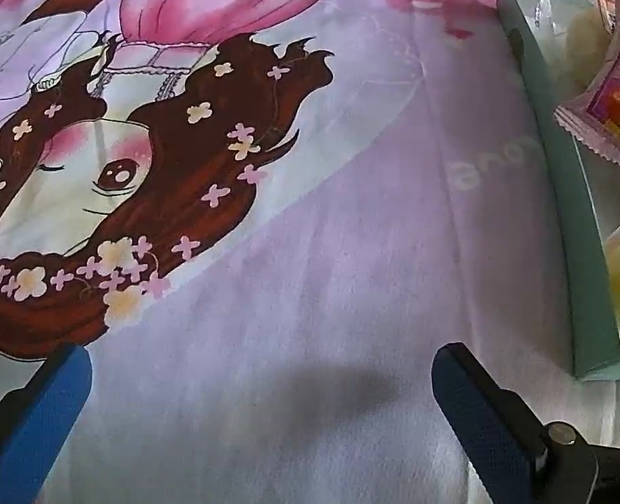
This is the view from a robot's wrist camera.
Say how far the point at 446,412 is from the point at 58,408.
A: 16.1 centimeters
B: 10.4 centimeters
B: 10.4 centimeters
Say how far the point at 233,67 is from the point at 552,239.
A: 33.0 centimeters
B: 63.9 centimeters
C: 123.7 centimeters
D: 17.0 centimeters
D: 17.0 centimeters
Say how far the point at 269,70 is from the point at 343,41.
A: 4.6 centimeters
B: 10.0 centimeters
A: 4.6 centimeters
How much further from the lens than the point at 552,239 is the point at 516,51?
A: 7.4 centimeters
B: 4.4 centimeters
B: 4.4 centimeters
